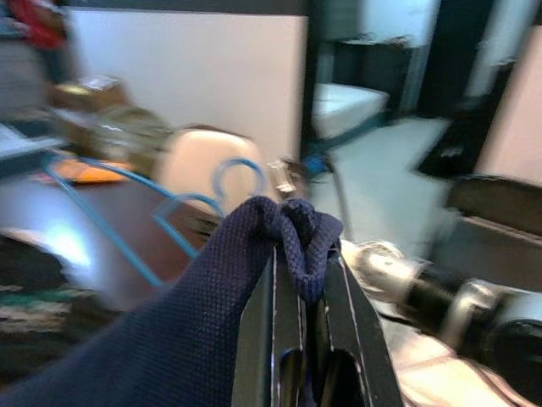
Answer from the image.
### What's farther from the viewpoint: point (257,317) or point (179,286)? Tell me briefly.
Point (179,286).

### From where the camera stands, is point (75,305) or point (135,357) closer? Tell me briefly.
Point (135,357), it seems.

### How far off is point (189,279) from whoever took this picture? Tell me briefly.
Estimated at 0.101 metres.

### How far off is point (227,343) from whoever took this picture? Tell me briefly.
0.091 metres, roughly.

